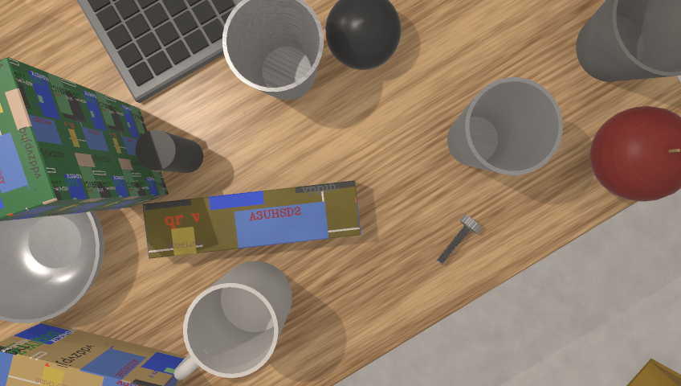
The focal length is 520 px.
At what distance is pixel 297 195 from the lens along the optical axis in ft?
1.444

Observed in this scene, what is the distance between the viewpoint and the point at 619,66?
0.413 meters

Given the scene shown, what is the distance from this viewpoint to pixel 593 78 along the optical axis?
477 mm

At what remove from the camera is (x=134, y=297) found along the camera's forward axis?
0.478 meters

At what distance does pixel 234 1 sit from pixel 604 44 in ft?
1.027

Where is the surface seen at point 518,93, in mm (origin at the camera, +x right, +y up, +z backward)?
(134, 75, -390)

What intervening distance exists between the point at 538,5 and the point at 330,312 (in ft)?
1.123

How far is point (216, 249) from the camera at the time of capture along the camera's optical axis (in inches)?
17.34

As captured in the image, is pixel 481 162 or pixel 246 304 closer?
pixel 481 162

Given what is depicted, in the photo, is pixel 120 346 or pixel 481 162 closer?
pixel 481 162

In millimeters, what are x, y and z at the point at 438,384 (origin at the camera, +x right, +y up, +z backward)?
(265, -516, -1392)

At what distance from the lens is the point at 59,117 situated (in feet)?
1.053

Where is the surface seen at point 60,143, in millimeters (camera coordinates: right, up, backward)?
(-169, 30, -311)

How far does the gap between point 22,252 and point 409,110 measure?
0.377m

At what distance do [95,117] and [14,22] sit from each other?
188 mm

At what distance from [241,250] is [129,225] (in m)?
0.106

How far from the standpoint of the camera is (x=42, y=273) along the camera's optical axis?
18.59 inches

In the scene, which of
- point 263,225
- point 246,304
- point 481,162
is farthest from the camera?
point 246,304

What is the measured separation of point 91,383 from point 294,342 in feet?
0.558

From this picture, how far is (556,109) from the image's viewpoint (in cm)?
36.7

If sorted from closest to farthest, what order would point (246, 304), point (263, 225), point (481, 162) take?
1. point (481, 162)
2. point (263, 225)
3. point (246, 304)

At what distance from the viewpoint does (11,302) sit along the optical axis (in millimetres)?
446
